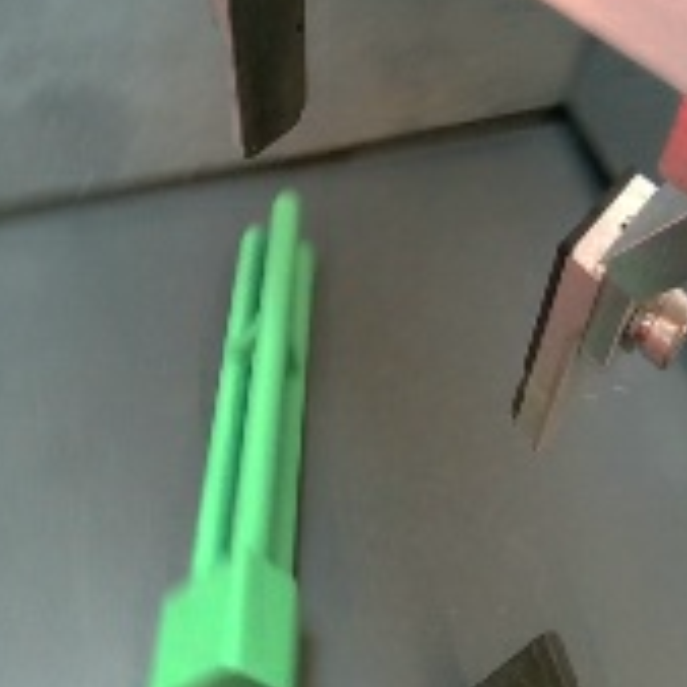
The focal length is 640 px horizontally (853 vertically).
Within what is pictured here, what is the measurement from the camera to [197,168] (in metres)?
0.303

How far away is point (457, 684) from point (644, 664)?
0.061 m

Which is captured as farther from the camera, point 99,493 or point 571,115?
point 571,115

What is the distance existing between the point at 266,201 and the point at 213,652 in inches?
7.17

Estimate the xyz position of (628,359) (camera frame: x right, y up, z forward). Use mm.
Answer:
(118, -5, 262)

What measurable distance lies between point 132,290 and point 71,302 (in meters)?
0.025

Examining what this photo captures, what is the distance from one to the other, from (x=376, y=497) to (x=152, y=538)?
0.257ft

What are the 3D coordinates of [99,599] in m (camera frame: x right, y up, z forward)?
(-0.080, -0.063, 0.206)

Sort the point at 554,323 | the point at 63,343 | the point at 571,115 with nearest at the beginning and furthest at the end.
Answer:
1. the point at 554,323
2. the point at 63,343
3. the point at 571,115

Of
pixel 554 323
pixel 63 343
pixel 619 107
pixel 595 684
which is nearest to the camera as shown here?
pixel 554 323

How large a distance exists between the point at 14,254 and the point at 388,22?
0.192 meters

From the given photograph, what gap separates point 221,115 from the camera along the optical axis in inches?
11.91

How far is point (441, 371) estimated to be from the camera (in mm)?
256

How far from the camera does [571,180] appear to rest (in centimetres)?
31.9

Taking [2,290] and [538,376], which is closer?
[538,376]

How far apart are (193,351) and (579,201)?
192 mm

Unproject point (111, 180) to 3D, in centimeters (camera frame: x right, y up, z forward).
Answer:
(-10.7, 5.6, 29.6)

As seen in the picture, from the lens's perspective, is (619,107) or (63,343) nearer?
(63,343)

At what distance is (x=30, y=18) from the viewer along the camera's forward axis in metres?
0.282

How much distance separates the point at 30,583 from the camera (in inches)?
8.19

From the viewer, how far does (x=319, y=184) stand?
312mm

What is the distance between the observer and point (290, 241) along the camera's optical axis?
0.249 metres

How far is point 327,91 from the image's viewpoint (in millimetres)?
311
